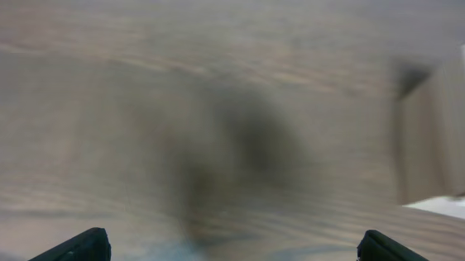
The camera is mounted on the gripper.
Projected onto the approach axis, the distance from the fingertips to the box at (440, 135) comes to sixteen centimetres.
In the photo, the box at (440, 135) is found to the right of the gripper.
